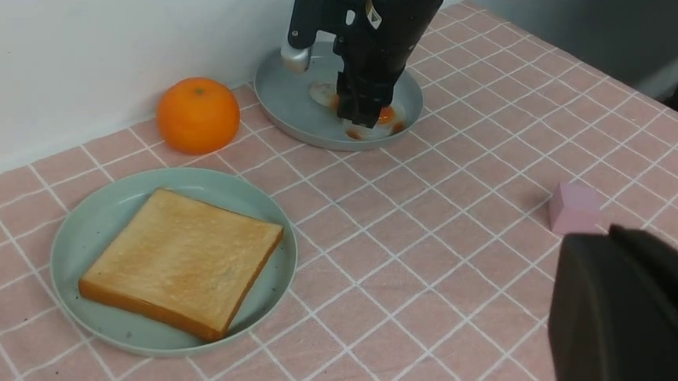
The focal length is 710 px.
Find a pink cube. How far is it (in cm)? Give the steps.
Position in the image: (575, 205)
Opposite edges: (549, 208), (599, 208)
Apparent size = 599 − 549 = 50 px
Physical size ≈ 4.4 cm
Distance from the camera = focal length × physical size / apparent size = 710 × 4.4 / 50 = 62.5 cm
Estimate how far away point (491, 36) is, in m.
0.95
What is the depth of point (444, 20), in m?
0.97
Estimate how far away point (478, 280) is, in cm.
60.4
